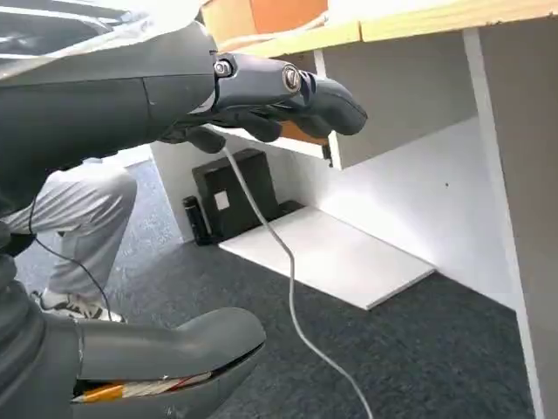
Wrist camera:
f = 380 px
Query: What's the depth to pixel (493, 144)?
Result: 362 millimetres.
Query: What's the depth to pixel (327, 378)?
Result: 855 millimetres.
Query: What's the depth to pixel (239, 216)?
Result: 1725 millimetres.
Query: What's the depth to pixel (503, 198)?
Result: 394 millimetres.
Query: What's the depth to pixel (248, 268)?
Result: 1387 millimetres.
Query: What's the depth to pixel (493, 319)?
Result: 940 millimetres.
